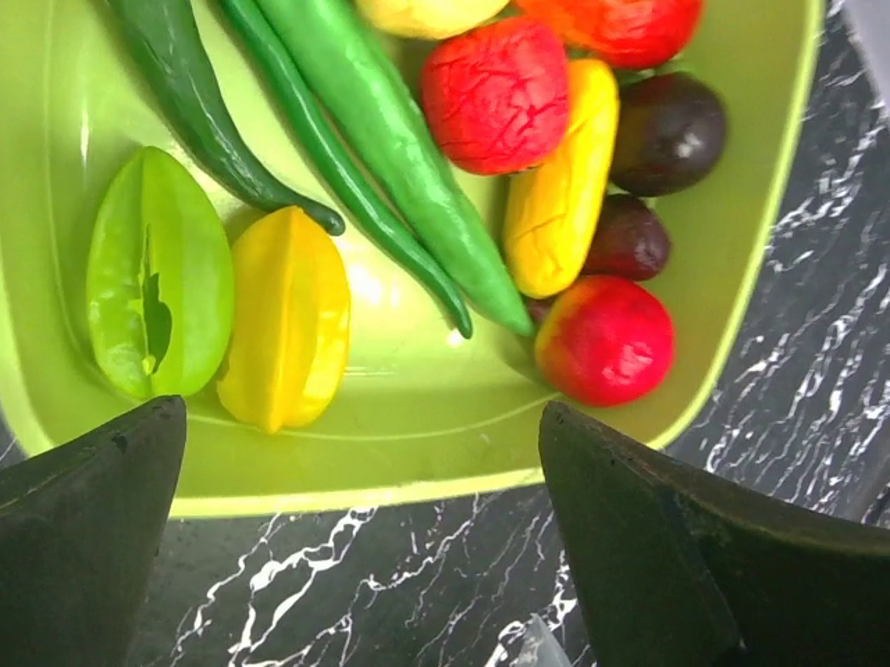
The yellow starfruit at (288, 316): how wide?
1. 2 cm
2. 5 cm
2. 5 cm

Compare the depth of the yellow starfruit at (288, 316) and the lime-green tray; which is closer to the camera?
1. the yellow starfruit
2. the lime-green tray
2. the lime-green tray

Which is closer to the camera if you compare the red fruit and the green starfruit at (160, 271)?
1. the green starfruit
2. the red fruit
1. the green starfruit

